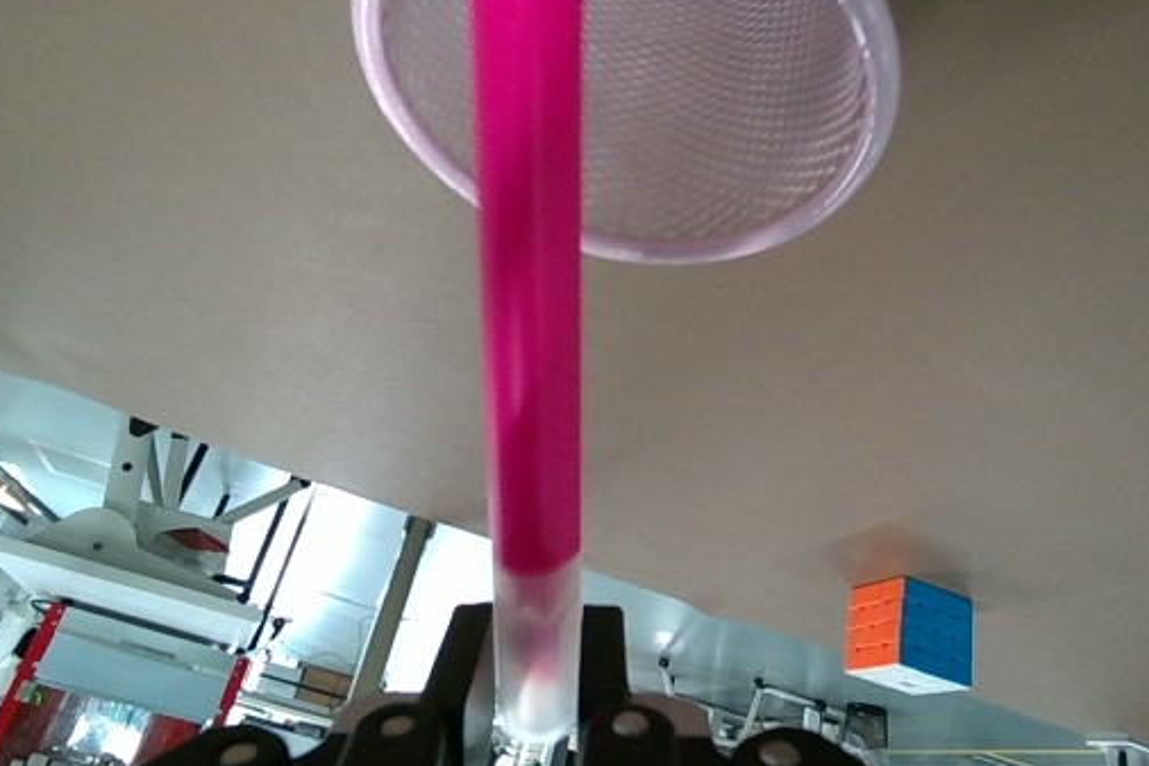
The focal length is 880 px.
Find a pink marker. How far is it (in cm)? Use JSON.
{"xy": [530, 260], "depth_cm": 10.1}
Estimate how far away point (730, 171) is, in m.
0.174
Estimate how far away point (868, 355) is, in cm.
36.8
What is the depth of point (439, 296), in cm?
40.4
